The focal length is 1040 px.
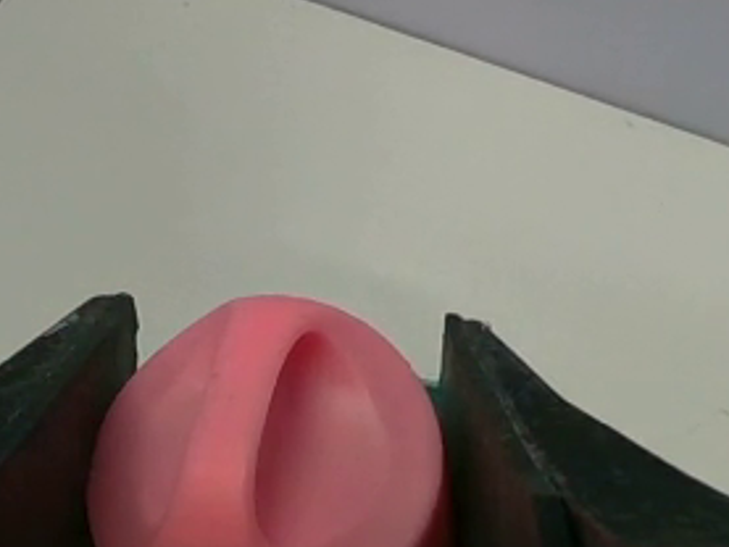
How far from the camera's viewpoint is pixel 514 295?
0.381 metres

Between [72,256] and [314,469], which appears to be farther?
[72,256]

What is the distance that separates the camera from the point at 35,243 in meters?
0.402

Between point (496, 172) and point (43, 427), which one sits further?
point (496, 172)

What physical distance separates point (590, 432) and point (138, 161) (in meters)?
0.343

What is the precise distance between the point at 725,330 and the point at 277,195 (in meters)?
0.173

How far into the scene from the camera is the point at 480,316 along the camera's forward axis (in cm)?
37.8

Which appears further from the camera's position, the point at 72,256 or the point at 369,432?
the point at 72,256

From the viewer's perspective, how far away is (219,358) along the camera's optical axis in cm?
12.4

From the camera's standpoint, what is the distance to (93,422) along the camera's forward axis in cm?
13.3

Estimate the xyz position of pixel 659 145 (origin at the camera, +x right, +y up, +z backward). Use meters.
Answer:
(0.116, 0.051, -0.410)

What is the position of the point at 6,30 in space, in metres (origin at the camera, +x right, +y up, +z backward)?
(-0.162, 0.110, -0.457)

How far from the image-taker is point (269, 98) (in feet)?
1.412

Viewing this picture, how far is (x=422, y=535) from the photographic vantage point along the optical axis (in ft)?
0.390

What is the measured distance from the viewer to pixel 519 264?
38.8 cm

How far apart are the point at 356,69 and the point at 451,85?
4.1 centimetres

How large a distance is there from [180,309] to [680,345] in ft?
0.592

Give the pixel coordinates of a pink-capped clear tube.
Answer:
(277, 490)
